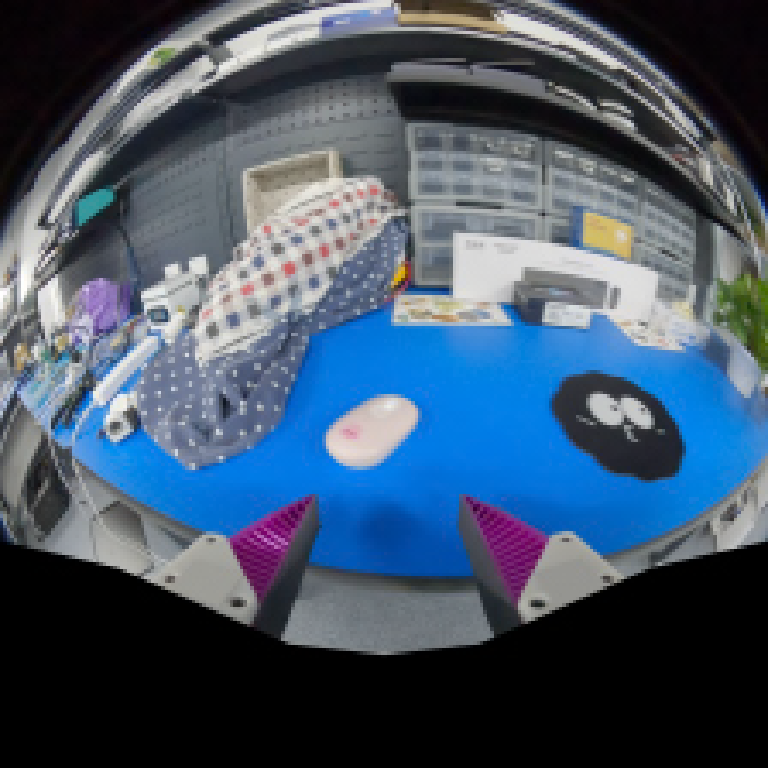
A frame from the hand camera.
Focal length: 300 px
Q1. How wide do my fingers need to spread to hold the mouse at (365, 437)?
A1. Approximately 5.2 centimetres.

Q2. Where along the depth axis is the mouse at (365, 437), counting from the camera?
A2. Approximately 26.0 centimetres.

